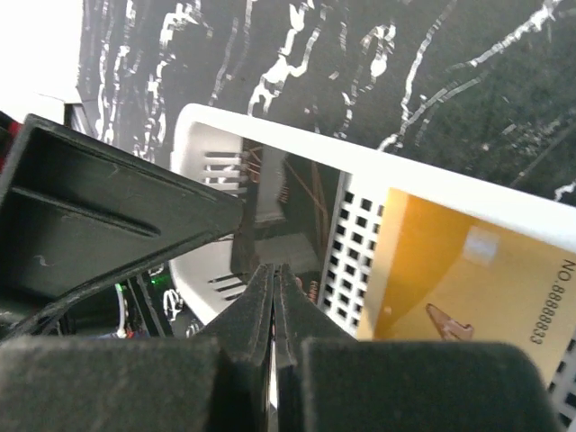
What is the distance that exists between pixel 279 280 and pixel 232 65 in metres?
0.158

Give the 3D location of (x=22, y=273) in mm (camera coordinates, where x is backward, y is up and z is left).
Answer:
(-131, -20, 91)

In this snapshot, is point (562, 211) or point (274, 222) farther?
point (274, 222)

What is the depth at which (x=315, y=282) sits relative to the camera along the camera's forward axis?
18.3cm

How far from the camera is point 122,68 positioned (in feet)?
1.248

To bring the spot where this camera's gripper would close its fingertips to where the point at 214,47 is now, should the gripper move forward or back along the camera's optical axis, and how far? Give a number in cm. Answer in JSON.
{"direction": "forward", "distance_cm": 9.6}

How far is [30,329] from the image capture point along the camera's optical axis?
0.421ft

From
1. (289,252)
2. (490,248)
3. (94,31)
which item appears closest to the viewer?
(490,248)

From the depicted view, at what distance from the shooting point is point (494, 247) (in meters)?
0.109

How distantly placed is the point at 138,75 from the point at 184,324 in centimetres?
22.7

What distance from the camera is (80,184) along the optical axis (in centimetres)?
13.6

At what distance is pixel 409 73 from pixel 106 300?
14.65 inches

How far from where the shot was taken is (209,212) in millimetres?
152

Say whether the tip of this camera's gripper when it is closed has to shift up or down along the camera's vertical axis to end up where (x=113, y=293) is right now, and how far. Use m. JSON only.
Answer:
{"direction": "down", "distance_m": 0.061}

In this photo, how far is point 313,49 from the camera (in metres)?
0.180

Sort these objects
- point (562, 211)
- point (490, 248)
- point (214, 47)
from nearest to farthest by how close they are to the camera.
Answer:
point (562, 211) < point (490, 248) < point (214, 47)

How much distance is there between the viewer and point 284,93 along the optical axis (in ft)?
0.650

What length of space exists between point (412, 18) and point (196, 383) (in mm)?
148

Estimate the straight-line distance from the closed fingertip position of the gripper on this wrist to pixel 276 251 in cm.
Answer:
5.3

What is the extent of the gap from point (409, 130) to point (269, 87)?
0.090m

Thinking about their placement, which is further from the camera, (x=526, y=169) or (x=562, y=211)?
(x=526, y=169)

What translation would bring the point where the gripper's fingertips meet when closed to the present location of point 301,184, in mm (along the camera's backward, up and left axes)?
(-33, 35, -12)

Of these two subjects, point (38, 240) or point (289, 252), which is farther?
point (289, 252)

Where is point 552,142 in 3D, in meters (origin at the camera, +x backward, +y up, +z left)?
(-0.112, 0.021, -0.075)

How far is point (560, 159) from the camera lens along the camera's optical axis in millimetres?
111

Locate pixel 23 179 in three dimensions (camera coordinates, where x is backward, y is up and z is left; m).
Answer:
(-0.127, 0.012, 0.089)

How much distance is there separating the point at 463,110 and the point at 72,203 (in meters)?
0.137
